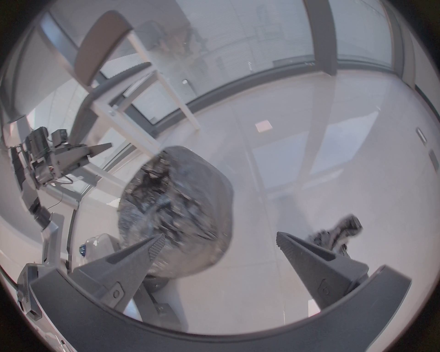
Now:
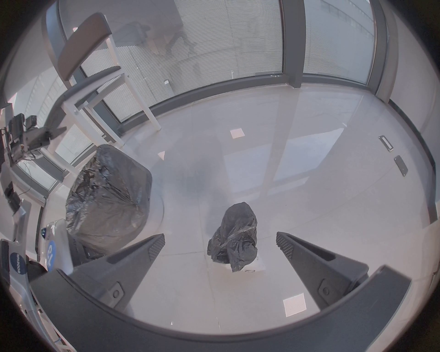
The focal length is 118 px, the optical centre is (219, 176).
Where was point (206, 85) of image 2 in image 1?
[240, 78]
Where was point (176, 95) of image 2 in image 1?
[209, 91]
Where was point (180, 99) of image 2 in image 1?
[214, 94]
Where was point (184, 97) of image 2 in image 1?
[219, 92]
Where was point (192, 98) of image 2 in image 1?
[228, 93]
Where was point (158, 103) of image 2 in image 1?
[190, 101]
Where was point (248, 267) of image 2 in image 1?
hidden
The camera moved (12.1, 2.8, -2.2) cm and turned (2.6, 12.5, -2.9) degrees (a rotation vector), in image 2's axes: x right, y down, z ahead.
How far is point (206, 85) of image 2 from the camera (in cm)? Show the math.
Same point in image 1: (240, 78)
Lens distortion: too large to triangulate
Estimated depth ≈ 72.4 cm
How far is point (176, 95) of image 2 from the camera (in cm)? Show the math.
Same point in image 1: (209, 91)
Lens distortion: too large to triangulate
Estimated depth ≈ 74.1 cm
